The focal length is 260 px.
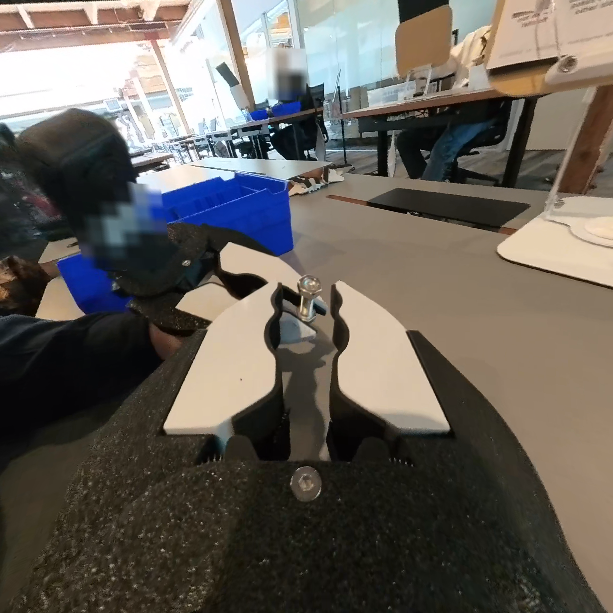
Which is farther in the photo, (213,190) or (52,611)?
(213,190)

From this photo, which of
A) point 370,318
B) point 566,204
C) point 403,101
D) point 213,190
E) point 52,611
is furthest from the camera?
point 403,101

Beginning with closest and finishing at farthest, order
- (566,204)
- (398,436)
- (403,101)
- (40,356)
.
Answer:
(398,436) → (40,356) → (566,204) → (403,101)

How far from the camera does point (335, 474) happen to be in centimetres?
5.0

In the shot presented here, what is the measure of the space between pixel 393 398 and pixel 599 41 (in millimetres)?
378

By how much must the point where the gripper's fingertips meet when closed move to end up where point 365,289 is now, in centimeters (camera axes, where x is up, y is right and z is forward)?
(0.9, 7.0, 15.9)

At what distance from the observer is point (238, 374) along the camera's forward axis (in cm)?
7.5

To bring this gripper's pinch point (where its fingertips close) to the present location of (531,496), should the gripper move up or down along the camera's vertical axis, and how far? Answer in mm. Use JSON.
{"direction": "down", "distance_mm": 47}

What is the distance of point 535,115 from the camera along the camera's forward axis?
8.953ft

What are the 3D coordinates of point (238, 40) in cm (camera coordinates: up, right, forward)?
(420.7, -107.3, 406.6)

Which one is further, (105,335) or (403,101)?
(403,101)

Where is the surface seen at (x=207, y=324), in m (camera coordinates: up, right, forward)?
(-0.011, -0.062, 0.161)

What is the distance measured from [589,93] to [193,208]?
1.786 ft

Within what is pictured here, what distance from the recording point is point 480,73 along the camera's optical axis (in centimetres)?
135.5

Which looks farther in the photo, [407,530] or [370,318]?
[370,318]

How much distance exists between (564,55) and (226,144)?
5.011 m

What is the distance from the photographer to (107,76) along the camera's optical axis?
4.874 metres

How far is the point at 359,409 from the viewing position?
6.6cm

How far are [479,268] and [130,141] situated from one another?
635.5 cm

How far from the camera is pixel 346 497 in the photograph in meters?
0.047

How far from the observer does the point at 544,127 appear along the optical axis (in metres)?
2.718

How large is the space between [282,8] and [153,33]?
8.315ft

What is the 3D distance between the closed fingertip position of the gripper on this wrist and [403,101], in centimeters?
217.0

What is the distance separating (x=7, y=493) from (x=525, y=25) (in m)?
0.596

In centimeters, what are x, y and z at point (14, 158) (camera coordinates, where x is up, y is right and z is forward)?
(52.8, -104.2, 91.8)

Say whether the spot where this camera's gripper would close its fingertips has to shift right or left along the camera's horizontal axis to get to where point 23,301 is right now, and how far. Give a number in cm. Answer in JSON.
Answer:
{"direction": "left", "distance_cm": 90.9}

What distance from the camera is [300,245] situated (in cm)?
42.7
